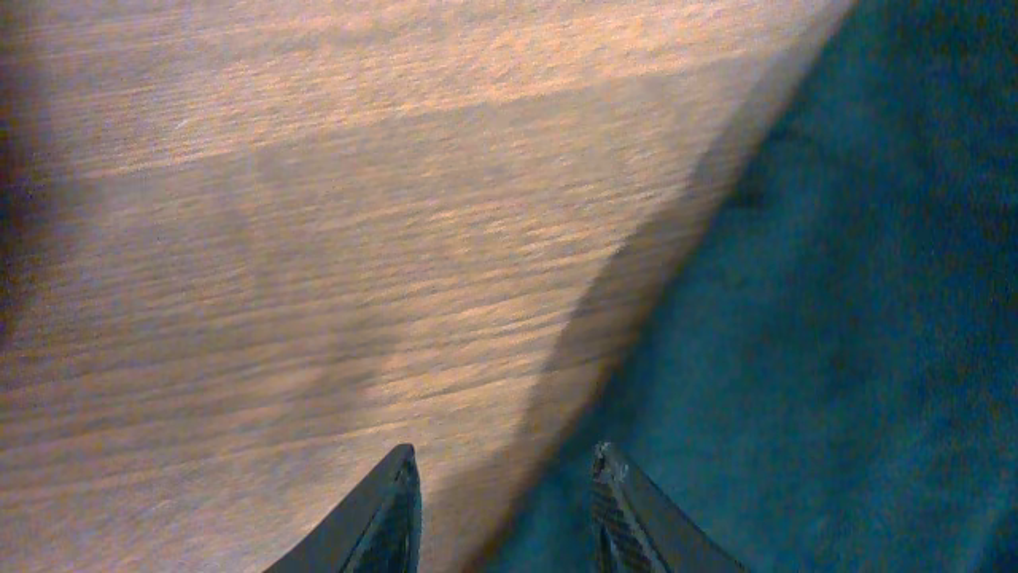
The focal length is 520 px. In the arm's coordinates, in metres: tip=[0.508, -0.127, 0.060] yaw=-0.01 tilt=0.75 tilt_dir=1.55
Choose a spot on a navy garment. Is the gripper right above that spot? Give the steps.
Navy garment: at (807, 405)
Spot straight below the gripper: (505, 460)
Offset right in the picture: about 0.096 m
Offset up in the picture: about 0.017 m
Picture right, in the arm's axes = (cos(yaw), sin(yaw)) = (cos(-0.01), sin(-0.01)) = (1.000, -0.010)
Picture up, in the arm's axes = (-sin(yaw), cos(yaw)) = (0.010, 1.000)
Move = offset right * picture right + offset up * picture up = 0.096 * (1.000, -0.010) + 0.017 * (0.010, 1.000) = (0.096, 0.016) m
Target = tip + move = (0.508, -0.127) + (0.096, 0.016) = (0.604, -0.111) m
Length of the move = sqrt(0.096^2 + 0.016^2) = 0.097 m
Lined up (within 0.02 m)? 0.097 >= 0.02, so no
